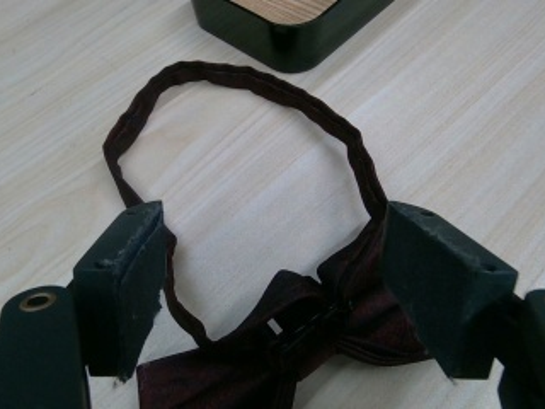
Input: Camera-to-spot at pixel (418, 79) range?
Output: 7.8 inches.
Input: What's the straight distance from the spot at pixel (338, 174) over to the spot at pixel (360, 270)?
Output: Around 2.2 inches.
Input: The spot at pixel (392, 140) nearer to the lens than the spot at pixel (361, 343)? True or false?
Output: false
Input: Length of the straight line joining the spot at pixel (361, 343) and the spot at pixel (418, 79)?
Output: Best guess: 5.6 inches.
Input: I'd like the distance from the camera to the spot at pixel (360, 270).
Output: 5.1 inches, roughly.
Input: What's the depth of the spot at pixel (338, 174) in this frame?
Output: Looks like 6.9 inches.
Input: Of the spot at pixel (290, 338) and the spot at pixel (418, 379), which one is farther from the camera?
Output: The spot at pixel (418, 379).
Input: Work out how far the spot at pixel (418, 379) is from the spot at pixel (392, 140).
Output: It comes to 4.1 inches.
